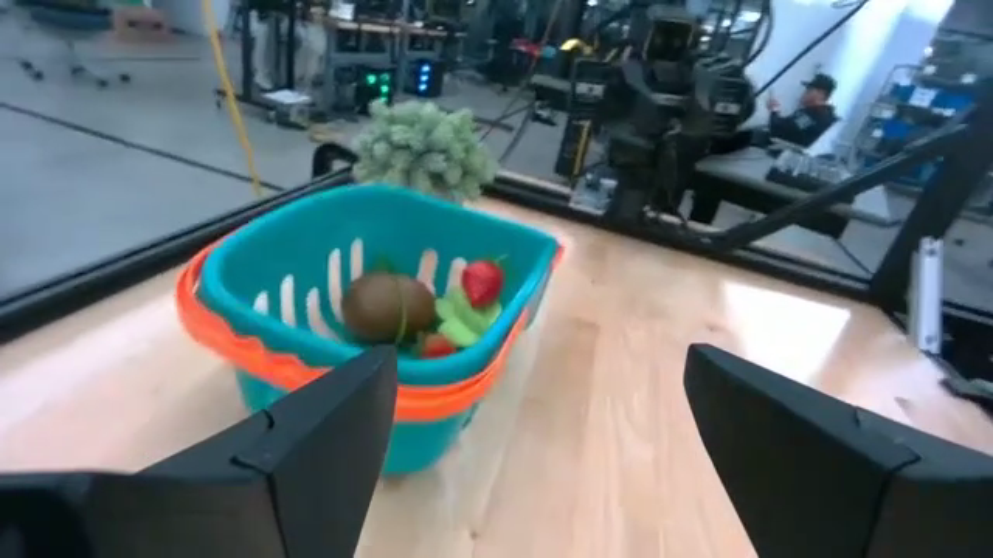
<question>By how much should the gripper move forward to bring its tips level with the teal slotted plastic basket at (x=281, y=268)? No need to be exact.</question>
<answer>198 millimetres</answer>
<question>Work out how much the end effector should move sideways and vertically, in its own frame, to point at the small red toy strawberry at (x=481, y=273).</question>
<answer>24 millimetres left; 60 millimetres down</answer>
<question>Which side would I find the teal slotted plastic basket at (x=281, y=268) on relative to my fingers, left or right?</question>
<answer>left</answer>
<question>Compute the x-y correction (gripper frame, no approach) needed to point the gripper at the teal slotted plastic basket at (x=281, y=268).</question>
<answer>147 millimetres left; 42 millimetres down</answer>
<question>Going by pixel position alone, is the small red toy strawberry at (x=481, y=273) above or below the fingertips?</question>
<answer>above</answer>
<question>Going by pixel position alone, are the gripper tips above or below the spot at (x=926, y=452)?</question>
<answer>above</answer>
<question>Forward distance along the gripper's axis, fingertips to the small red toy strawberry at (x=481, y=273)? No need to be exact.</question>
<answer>244 millimetres</answer>
